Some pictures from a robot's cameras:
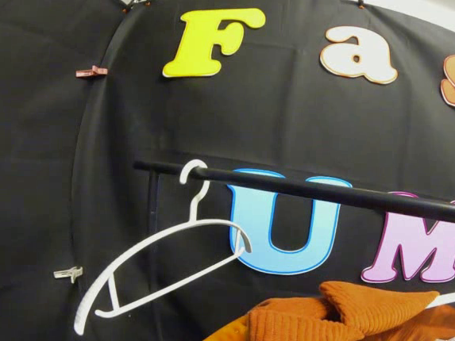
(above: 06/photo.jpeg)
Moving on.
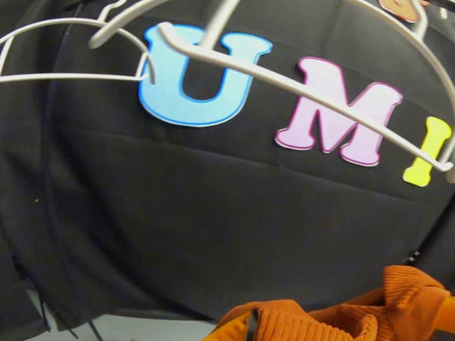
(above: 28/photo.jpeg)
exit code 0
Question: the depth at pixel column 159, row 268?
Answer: The camera is 80.6cm from pixel column 159, row 268.

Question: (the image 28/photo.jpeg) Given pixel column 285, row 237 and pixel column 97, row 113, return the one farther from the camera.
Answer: That's pixel column 285, row 237.

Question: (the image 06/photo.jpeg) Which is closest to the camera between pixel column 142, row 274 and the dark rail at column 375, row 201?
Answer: I'd say the dark rail at column 375, row 201.

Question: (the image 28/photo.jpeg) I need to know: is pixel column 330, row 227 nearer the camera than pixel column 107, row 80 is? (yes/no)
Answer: no

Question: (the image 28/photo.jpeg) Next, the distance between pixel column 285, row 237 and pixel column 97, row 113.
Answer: That's roughly 69.2cm.

